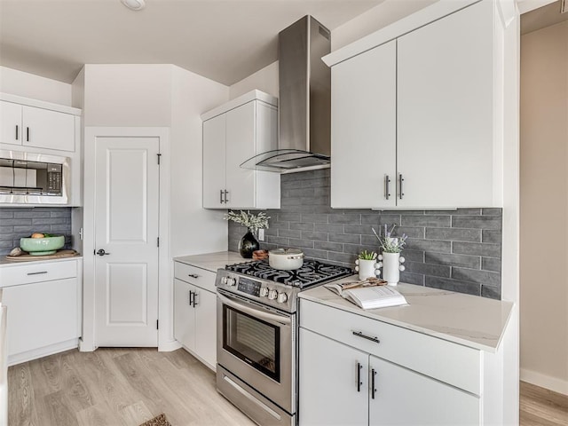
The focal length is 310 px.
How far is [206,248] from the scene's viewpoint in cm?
329

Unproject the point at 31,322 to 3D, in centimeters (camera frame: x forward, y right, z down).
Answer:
(273, -224, 97)

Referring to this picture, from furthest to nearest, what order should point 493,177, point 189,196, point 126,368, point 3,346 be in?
point 189,196 → point 126,368 → point 493,177 → point 3,346

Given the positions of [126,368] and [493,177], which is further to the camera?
[126,368]

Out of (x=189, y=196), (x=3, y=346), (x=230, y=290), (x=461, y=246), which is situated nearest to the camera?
(x=3, y=346)

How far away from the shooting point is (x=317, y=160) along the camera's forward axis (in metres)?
2.29

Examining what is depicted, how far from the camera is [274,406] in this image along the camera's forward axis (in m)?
1.88

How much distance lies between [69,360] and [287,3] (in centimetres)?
347

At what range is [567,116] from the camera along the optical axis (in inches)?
87.8

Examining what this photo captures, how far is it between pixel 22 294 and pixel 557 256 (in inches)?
171

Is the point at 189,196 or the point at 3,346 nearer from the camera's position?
the point at 3,346

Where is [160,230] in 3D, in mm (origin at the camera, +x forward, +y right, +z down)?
(2975, -1195, 167)

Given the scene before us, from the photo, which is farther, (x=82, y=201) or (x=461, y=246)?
(x=82, y=201)

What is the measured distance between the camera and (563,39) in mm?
2236

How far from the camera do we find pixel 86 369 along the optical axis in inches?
104

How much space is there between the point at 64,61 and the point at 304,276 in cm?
305

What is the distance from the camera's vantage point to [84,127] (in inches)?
117

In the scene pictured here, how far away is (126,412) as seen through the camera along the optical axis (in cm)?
209

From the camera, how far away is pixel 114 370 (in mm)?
2615

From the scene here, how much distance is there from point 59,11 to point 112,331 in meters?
2.71

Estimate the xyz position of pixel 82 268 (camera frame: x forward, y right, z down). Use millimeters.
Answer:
(2986, -1947, 537)

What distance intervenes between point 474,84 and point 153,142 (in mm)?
2643

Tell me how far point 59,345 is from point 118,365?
742 mm
